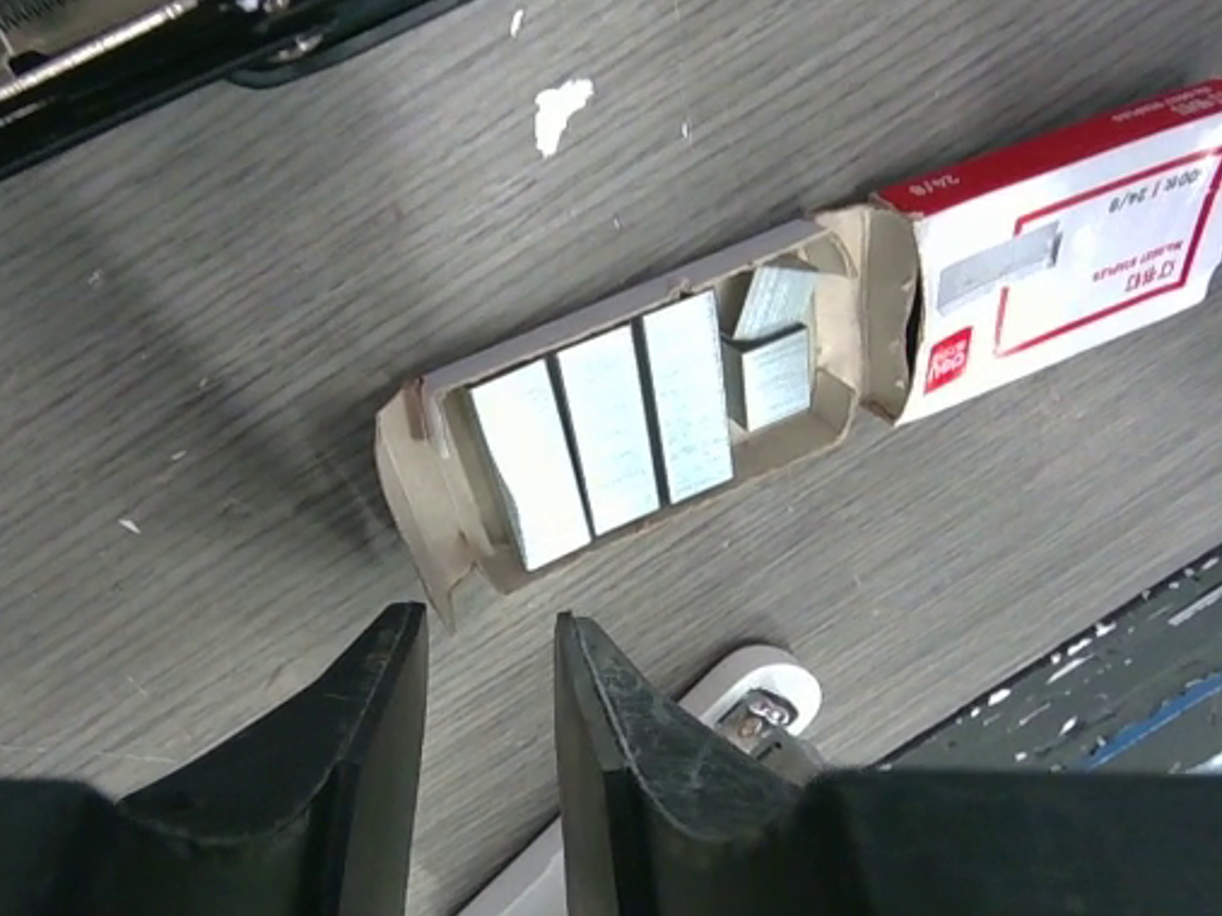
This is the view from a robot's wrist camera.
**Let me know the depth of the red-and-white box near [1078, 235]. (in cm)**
15.2

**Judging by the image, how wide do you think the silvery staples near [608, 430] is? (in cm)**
1.2

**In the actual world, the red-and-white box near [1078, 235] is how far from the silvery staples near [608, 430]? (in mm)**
84

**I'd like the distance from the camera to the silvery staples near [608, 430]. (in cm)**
14.6

